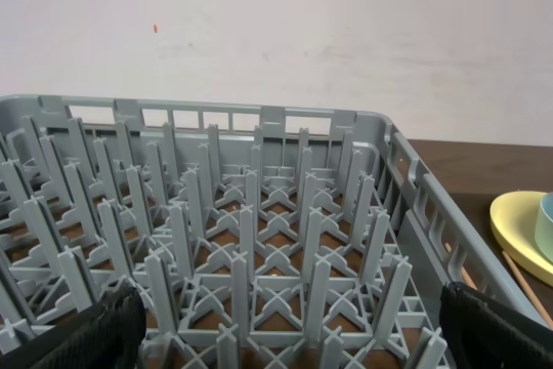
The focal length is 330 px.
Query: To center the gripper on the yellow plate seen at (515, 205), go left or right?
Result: right
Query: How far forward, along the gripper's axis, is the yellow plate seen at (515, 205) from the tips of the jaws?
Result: 29.0cm
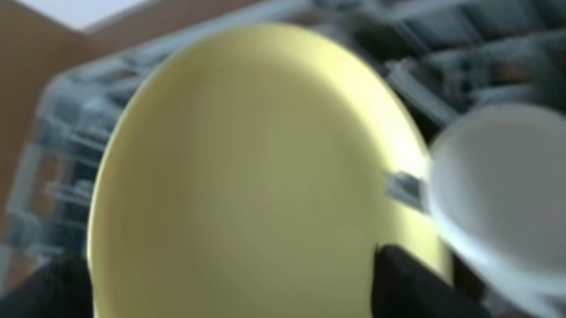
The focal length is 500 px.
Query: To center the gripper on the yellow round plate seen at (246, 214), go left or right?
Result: right
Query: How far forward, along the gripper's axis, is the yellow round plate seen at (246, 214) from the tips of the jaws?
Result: 10.8cm
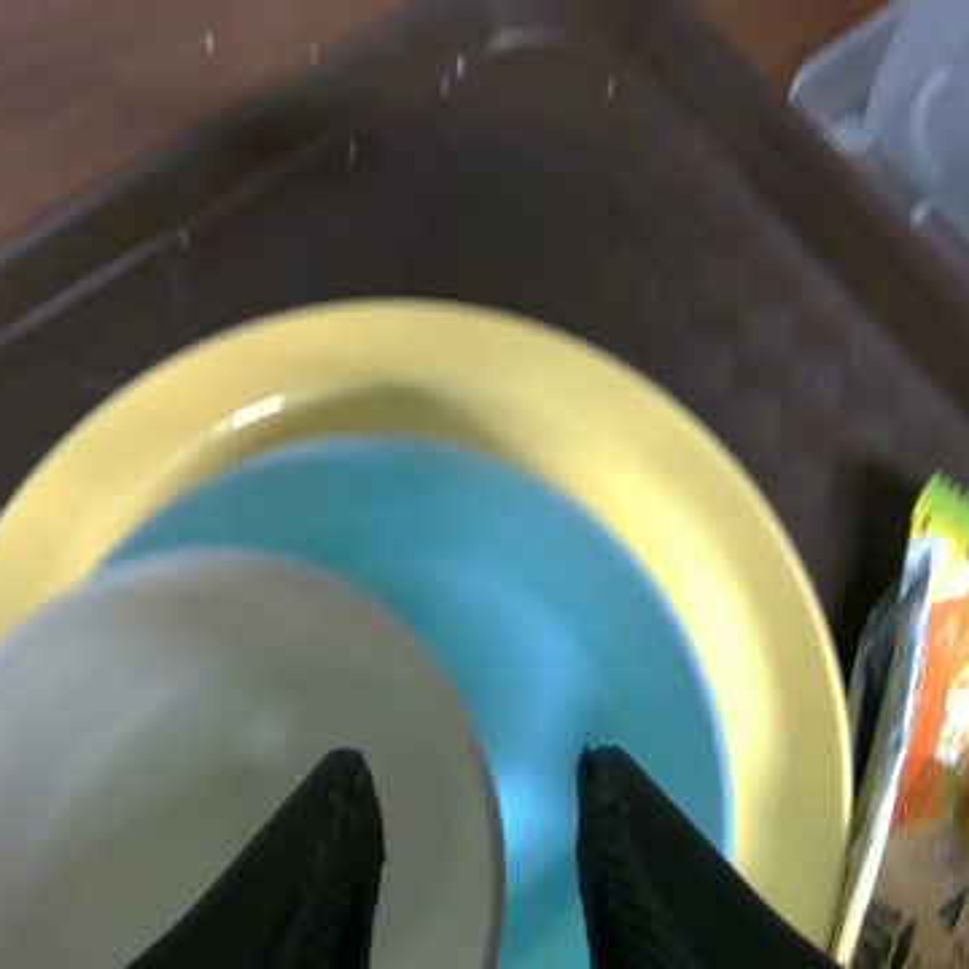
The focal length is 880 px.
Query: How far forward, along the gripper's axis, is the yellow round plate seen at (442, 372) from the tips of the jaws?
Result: 11.8cm
